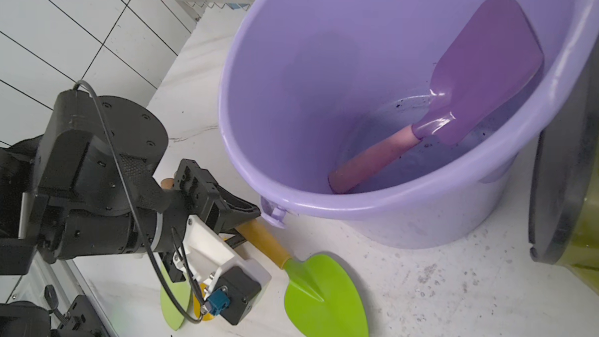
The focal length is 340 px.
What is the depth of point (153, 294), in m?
0.458
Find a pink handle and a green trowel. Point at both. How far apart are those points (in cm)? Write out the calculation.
Pink handle: at (365, 166), depth ≈ 31.8 cm
Green trowel: at (322, 298), depth ≈ 32.6 cm
Difference in the image plane ≈ 12.6 cm
Depth difference = 32.6 − 31.8 = 0.8 cm
Total distance = √(difference in the image plane² + depth difference²) = √(12.6² + 0.8²) = 12.6 cm
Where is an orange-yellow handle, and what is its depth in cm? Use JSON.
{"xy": [256, 232], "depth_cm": 34.7}
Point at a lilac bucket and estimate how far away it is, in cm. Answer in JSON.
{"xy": [345, 34], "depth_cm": 30.5}
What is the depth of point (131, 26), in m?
0.637
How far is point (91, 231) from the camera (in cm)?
26.3
